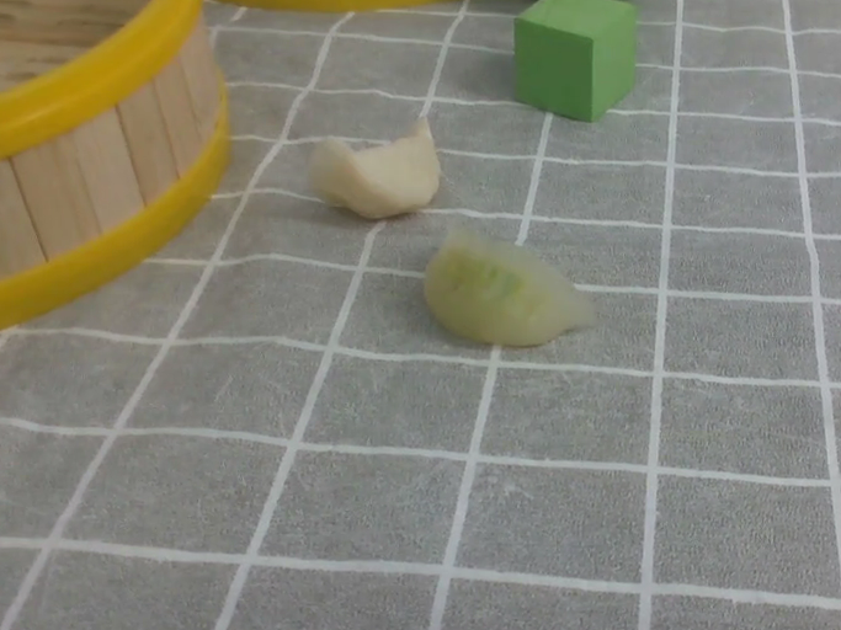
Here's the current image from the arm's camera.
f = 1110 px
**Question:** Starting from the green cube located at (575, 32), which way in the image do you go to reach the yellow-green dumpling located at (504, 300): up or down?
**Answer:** down

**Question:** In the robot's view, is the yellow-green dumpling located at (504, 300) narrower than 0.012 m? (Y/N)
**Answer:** N

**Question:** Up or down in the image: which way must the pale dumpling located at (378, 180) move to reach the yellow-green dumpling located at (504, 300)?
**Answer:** down

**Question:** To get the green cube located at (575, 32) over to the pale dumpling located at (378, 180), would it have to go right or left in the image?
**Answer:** left

